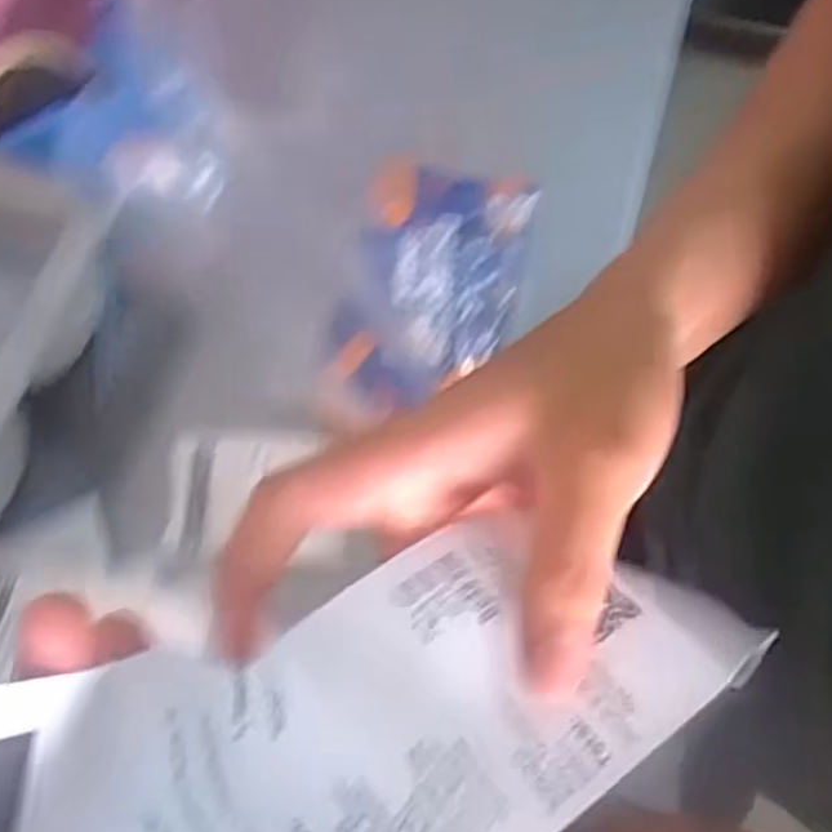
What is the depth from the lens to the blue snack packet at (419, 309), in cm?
54.3
